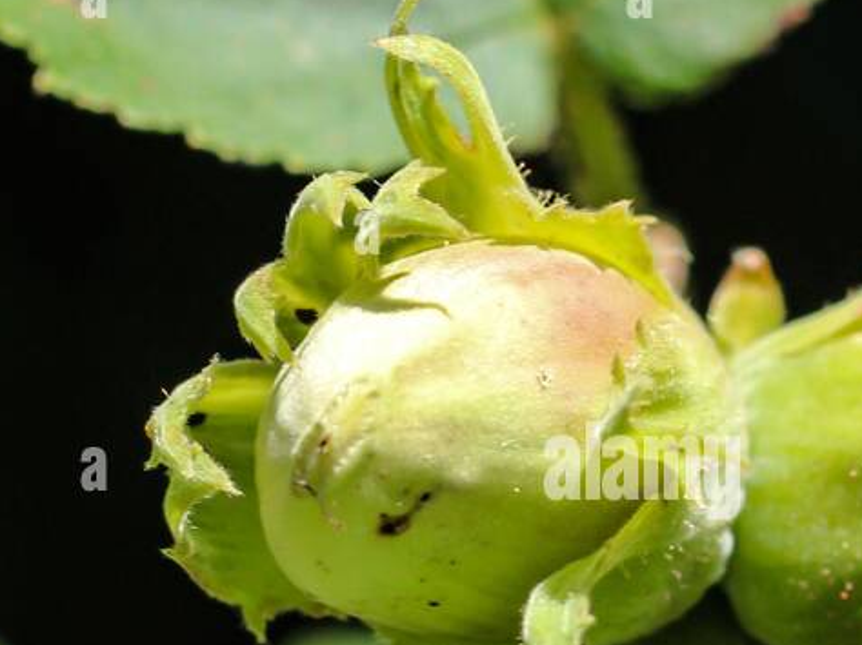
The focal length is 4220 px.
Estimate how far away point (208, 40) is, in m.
0.18
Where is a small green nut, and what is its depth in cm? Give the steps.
Pixel: (490, 438)
Edges: (257, 504), (726, 371)
Apparent size = sqrt((726 - 257)^2 + (504 - 371)^2) = 487 px
Actual size ≈ 1.6 cm
Depth = focal length * actual size / apparent size = 4220 * 1.6 / 487 = 13.9 cm
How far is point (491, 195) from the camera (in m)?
0.15
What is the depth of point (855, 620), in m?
0.15
